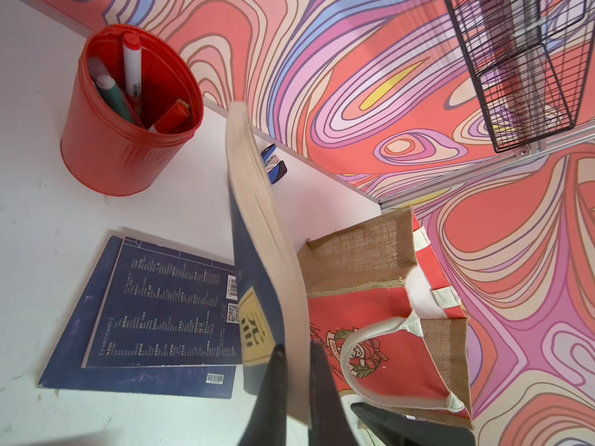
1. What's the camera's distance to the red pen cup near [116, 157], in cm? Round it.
About 24 cm.
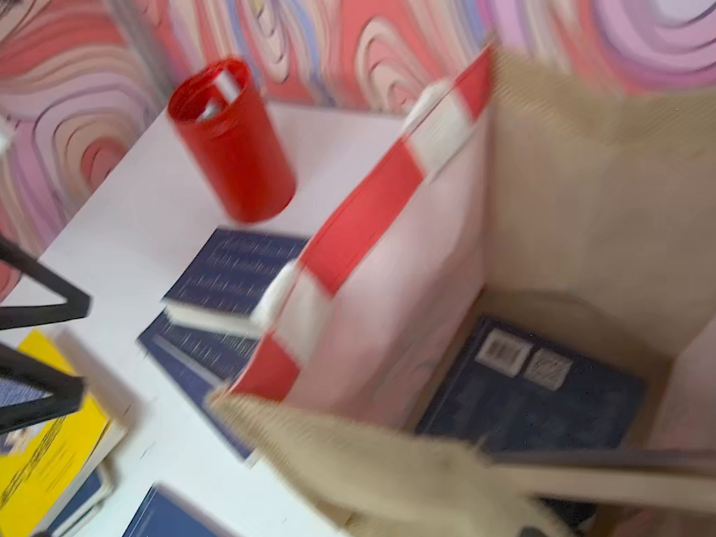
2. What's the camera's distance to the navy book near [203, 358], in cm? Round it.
About 50 cm.
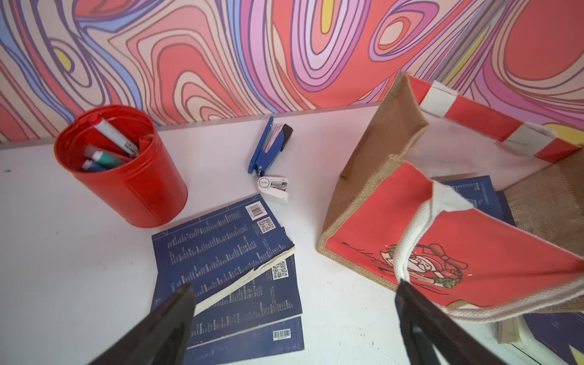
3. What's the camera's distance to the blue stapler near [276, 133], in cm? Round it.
About 48 cm.
